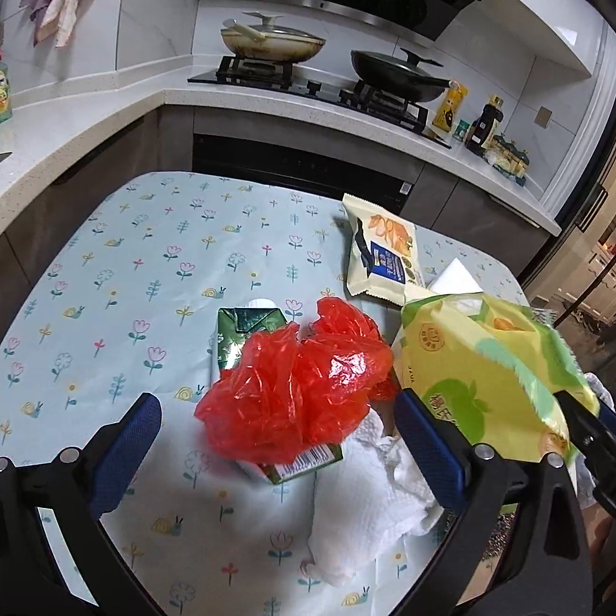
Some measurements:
is the crumpled red plastic bag over 10 cm wide
No.

